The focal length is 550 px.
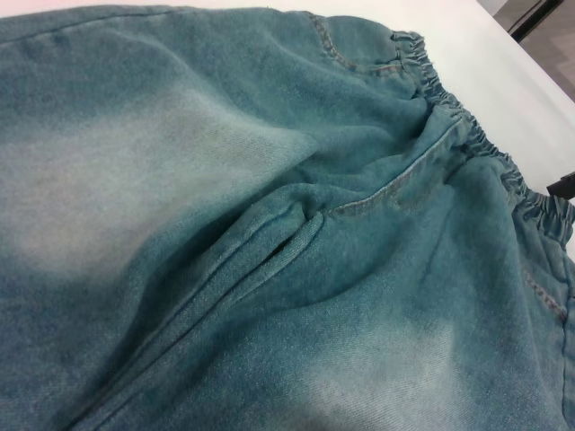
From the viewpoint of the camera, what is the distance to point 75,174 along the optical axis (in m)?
0.254

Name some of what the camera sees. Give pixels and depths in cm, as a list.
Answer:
- waist (449, 100): 46.6 cm
- shorts (269, 233): 25.2 cm

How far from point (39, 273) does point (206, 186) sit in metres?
0.089

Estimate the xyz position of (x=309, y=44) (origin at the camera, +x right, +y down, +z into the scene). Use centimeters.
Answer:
(2.1, -13.3, 41.9)

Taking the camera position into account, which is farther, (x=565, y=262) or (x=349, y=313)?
(x=565, y=262)

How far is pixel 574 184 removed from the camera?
48.2cm

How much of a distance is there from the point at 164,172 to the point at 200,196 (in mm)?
28

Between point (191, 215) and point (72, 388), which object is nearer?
point (72, 388)

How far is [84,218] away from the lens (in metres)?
0.243

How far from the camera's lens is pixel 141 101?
11.90 inches

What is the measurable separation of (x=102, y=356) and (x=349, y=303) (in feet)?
0.396

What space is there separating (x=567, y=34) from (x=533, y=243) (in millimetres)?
2936

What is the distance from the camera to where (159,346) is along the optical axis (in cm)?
20.5

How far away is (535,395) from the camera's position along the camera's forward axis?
315 millimetres

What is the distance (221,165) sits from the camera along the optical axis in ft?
0.951

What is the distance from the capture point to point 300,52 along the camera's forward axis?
1.340 ft

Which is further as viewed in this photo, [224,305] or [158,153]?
[158,153]

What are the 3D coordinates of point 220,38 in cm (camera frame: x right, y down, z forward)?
(-4.2, -12.3, 37.3)
